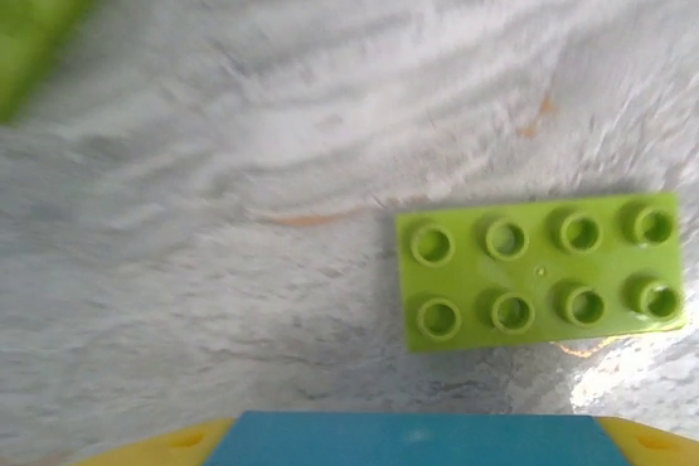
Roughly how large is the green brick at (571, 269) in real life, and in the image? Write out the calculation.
Physical span ~ 6.3 cm
Endpoints: (401, 283), (680, 261)
Span in the image = sqrt((680 - 401)**2 + (283 - 261)**2) = 280 px
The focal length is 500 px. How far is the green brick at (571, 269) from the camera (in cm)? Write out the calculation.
Distance from the camera = focal length * physical span / span in the image = 500 * 6.3 / 280 = 11.2 cm
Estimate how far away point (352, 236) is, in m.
0.120
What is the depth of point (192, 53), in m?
0.119
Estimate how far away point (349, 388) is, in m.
0.121
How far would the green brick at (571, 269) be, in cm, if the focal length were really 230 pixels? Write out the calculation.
Distance from the camera = focal length * physical span / span in the image = 230 * 6.3 / 280 = 5.2 cm
